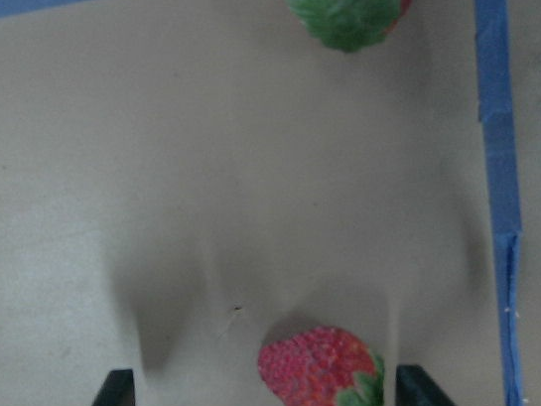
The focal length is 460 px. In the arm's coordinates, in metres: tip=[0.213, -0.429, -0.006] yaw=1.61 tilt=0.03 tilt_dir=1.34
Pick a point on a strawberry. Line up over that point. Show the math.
Strawberry: at (324, 374)
Going straight down, the gripper lands at: (262, 381)
Gap right in the picture ≈ 0.016 m
Gap up in the picture ≈ 0.013 m
Picture right, in the arm's axes = (cos(yaw), sin(yaw)) = (cos(1.61), sin(1.61)) = (-0.039, 0.999)
Picture up, in the arm's axes = (-sin(yaw), cos(yaw)) = (-0.999, -0.039)
Move = gap right × picture right + gap up × picture up = 0.016 × (-0.039, 0.999) + 0.013 × (-0.999, -0.039) = (-0.014, 0.015) m
Target = tip + move = (0.213, -0.429) + (-0.014, 0.015) = (0.199, -0.414) m
Distance to move = √((-0.014)² + 0.015²) = 0.021 m
Lined up already (within 0.02 m)? 0.021 ≥ 0.02, so no
